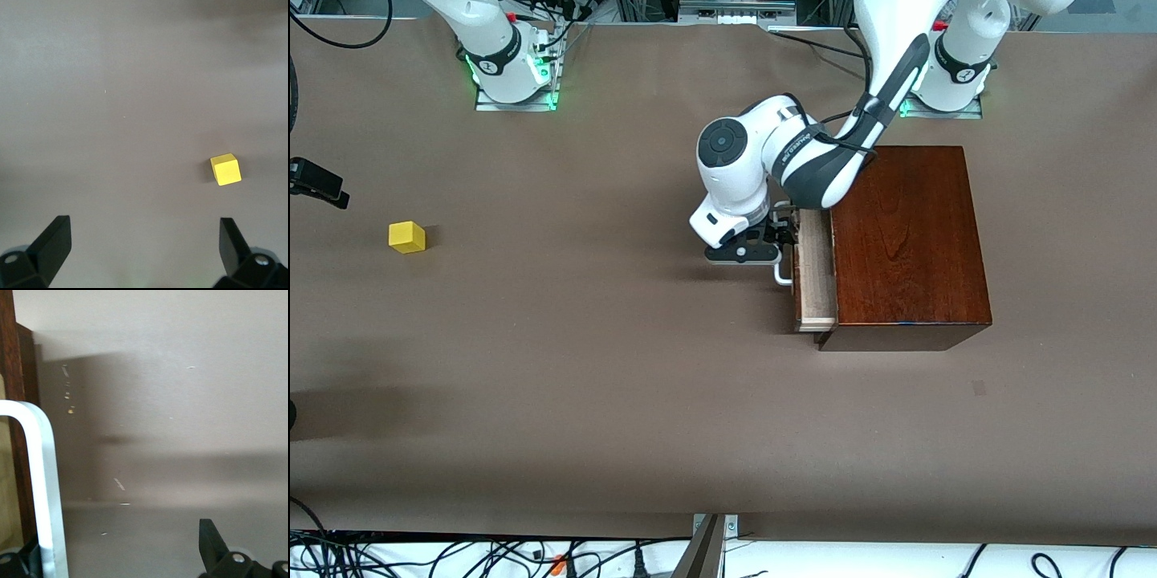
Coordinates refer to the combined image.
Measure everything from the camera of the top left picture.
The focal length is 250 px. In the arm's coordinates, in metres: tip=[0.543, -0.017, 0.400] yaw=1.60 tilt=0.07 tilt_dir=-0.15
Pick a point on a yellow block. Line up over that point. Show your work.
Yellow block: at (226, 168)
Spot straight below the gripper: (159, 124)
Offset right in the picture ≈ 0.140 m
Offset up in the picture ≈ -0.089 m
Picture right, in the arm's axes = (cos(yaw), sin(yaw)) = (cos(1.60), sin(1.60)) = (-0.029, 1.000)
Picture up, in the arm's axes = (-sin(yaw), cos(yaw)) = (-1.000, -0.029)
Move = offset right * picture right + offset up * picture up = 0.140 * (-0.029, 1.000) + (-0.089) * (-1.000, -0.029) = (0.085, 0.143) m
Target = tip + move = (0.543, -0.017) + (0.085, 0.143) = (0.628, 0.126) m
Length of the move = sqrt(0.085^2 + 0.143^2) = 0.166 m
Lined up before moving (within 0.02 m)? 0.166 >= 0.02, so no
